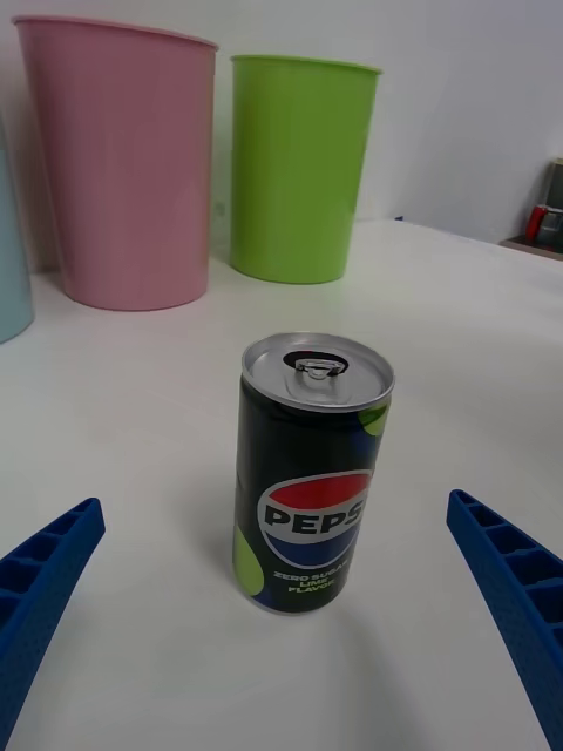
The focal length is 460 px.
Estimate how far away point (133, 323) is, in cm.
42.1
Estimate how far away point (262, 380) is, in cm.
15.3
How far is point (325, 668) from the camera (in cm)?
17.2
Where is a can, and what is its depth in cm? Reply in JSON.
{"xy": [314, 469], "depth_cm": 14.9}
